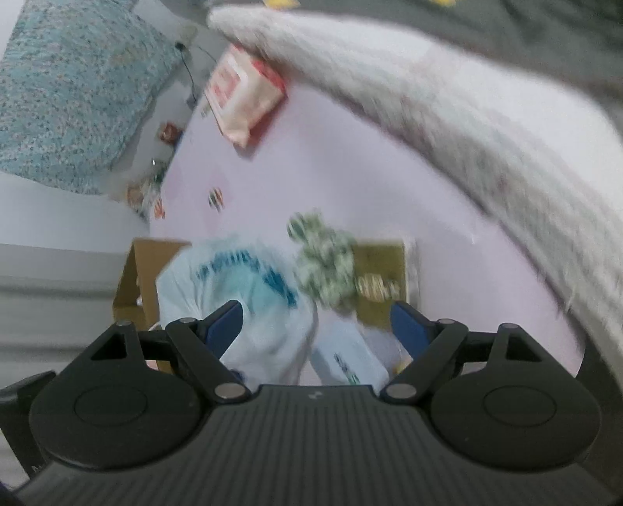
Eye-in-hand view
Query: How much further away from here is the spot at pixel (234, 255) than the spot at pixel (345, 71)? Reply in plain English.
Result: Along the depth axis, the spot at pixel (234, 255) lies beyond the spot at pixel (345, 71) by 9.5 centimetres.
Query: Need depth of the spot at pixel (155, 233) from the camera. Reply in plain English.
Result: From the viewpoint of this photo, the spot at pixel (155, 233) is 66.9 centimetres away.
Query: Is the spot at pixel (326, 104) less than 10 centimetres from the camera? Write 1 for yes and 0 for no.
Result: 0
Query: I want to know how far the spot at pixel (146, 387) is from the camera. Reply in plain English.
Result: From where the picture was taken, the spot at pixel (146, 387) is about 5.3 centimetres away.
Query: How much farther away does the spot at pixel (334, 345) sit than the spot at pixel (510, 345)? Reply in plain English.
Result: The depth of the spot at pixel (334, 345) minus the depth of the spot at pixel (510, 345) comes out to 20.4 centimetres.
